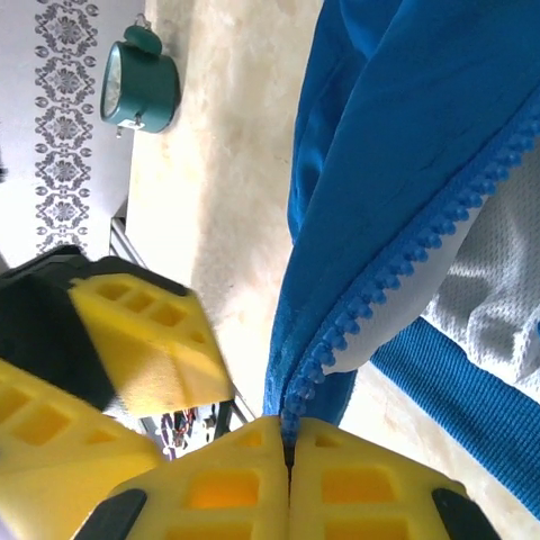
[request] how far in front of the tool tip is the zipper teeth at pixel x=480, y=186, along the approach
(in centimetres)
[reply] Around 0.9 centimetres.
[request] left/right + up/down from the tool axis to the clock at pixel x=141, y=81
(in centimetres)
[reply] 13.2 centimetres to the left and 5.6 centimetres up.
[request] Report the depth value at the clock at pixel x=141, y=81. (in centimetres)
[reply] Around 41.3 centimetres.
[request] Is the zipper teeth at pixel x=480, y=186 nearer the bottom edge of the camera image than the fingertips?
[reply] No.
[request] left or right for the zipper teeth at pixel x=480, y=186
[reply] Right.
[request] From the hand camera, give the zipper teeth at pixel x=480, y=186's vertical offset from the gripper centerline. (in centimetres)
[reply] 5.3 centimetres up.
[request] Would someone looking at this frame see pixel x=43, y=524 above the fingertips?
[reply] No.
